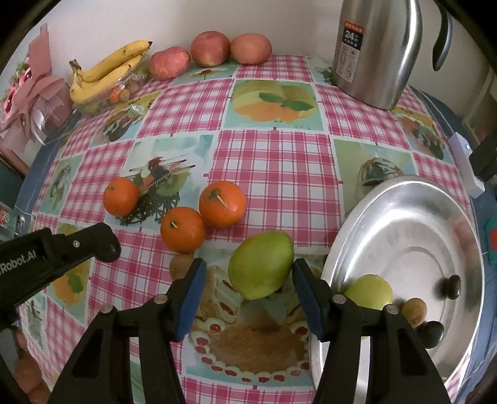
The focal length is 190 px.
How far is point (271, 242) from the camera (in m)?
0.120
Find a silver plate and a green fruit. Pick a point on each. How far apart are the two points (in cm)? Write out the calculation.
Silver plate: pixel (408, 233), depth: about 13.7 cm
Green fruit: pixel (259, 267), depth: about 11.2 cm
Difference across the image: about 15.0 cm
Depth difference = 13.7 - 11.2 = 2.5 cm
Total distance = sqrt(difference across the image^2 + depth difference^2) = sqrt(15.0^2 + 2.5^2) = 15.2 cm
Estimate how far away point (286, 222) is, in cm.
15.6
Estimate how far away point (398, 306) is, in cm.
11.5
